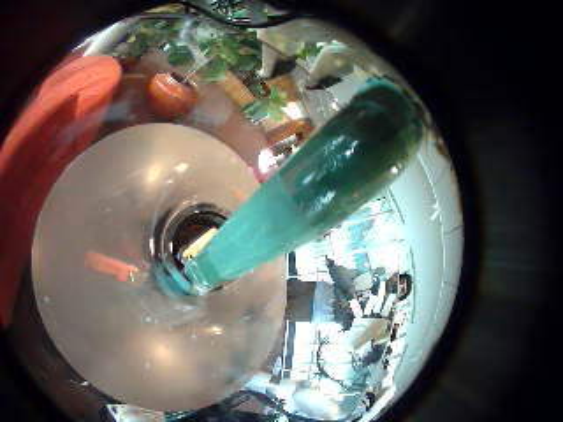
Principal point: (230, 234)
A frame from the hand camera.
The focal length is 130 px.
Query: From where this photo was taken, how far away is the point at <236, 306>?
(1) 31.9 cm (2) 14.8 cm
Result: 1
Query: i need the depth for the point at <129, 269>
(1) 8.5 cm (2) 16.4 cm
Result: 2
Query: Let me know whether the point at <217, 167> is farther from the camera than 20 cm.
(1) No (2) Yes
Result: 2
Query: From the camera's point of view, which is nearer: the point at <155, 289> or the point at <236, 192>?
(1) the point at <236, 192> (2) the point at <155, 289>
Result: 2
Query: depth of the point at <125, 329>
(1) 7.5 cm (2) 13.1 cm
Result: 2
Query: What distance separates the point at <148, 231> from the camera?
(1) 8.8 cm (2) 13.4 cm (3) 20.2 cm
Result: 3
